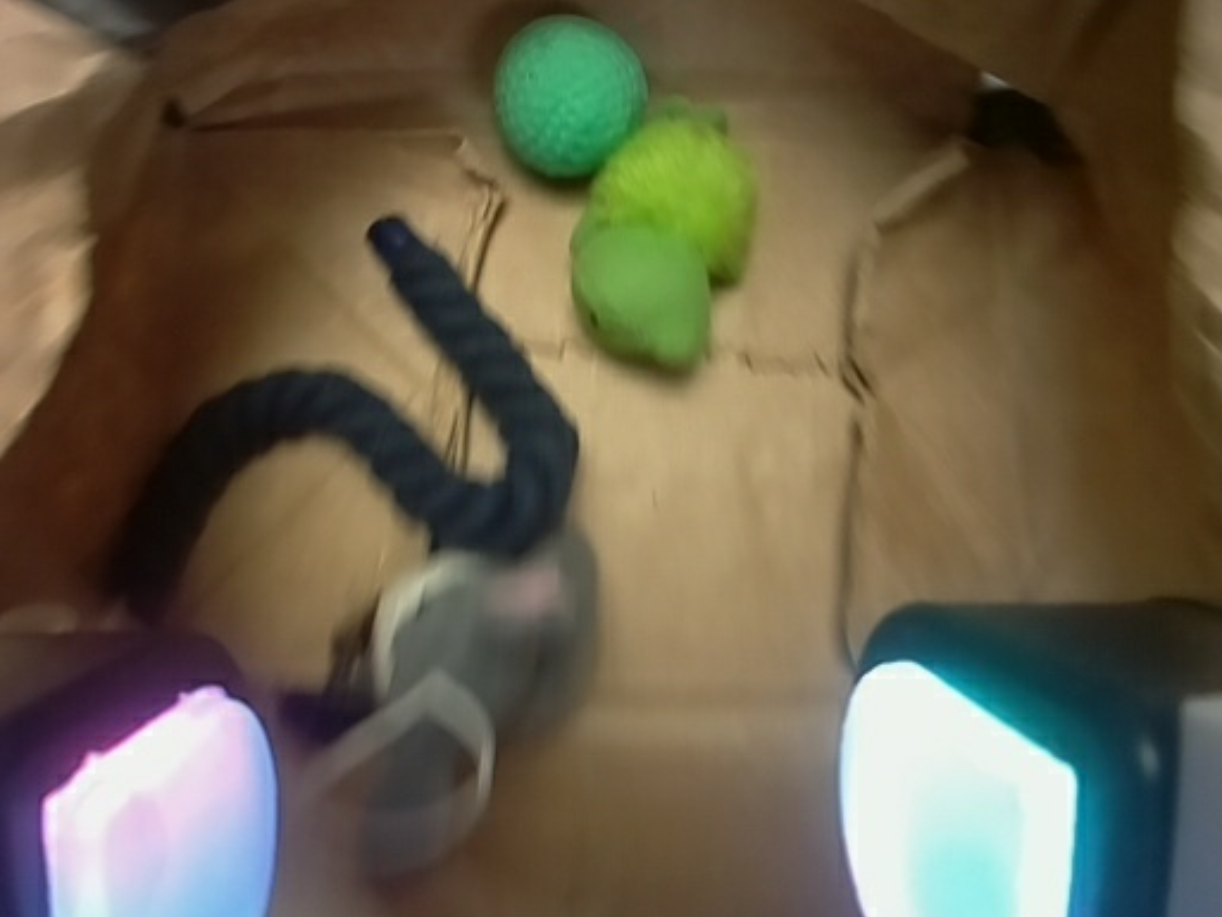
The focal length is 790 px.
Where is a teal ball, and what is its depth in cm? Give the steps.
Position in the image: (572, 94)
Edge pixels: (509, 148), (620, 37)
Size in the image = sqrt((620 - 509)**2 + (148 - 37)**2) = 157 px
Physical size ~ 4.1 cm
Distance = focal length * physical size / size in the image = 790 * 4.1 / 157 = 20.6 cm
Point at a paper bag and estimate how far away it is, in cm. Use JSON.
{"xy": [1, 298], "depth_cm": 12.0}
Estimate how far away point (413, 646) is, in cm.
18.7
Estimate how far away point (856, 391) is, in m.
0.215
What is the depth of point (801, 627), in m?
0.206
